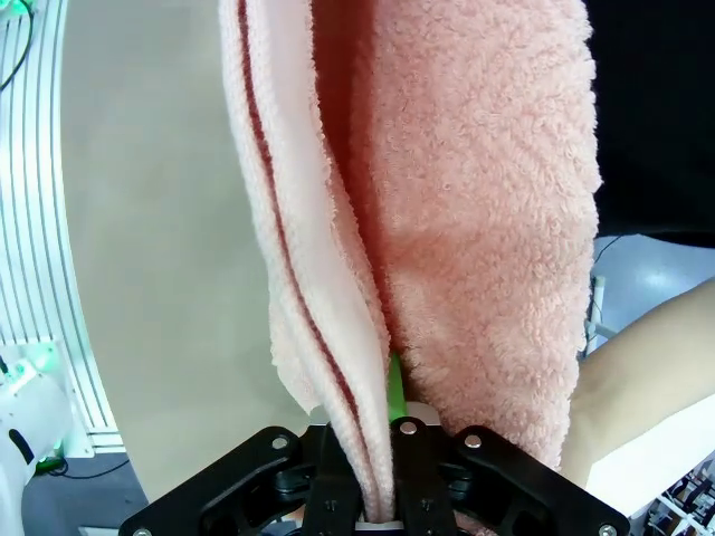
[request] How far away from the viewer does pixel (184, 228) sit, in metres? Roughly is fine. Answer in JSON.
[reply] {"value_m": 0.45}
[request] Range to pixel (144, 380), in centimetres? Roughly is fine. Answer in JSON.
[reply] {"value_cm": 47}
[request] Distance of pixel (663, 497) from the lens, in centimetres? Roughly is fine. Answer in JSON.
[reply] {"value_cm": 235}
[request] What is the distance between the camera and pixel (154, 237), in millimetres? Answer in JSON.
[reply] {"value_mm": 444}
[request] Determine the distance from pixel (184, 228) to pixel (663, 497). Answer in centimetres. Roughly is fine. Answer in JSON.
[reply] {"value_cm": 391}
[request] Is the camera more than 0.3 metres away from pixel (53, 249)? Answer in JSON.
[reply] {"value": true}
